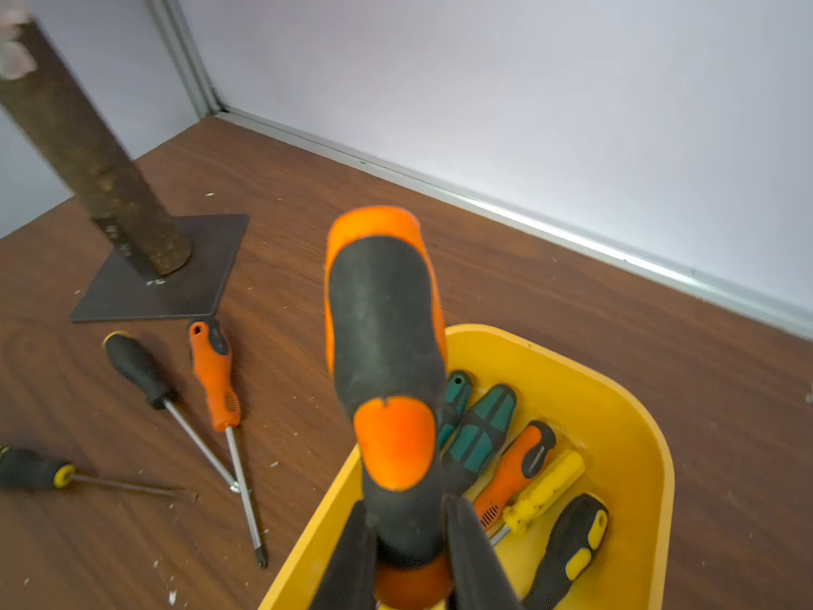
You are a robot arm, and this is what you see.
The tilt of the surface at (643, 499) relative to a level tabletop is 83°.
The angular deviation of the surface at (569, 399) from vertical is 4°.
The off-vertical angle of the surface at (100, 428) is 90°.
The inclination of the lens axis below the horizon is 50°.
